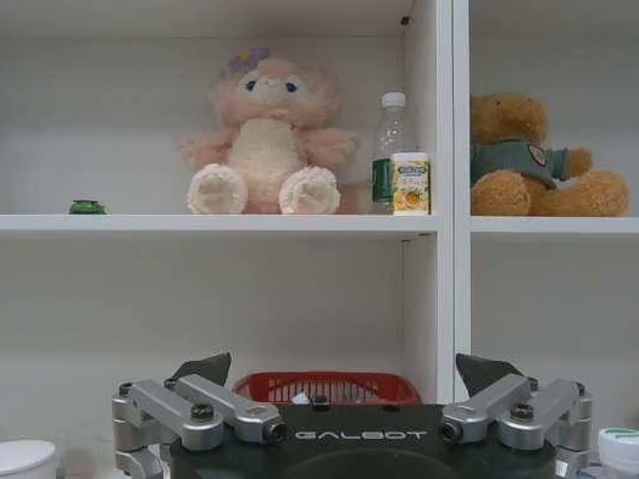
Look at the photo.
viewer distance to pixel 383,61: 79.6 centimetres
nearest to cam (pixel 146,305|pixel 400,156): pixel 400,156
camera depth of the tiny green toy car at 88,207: 59.4 centimetres
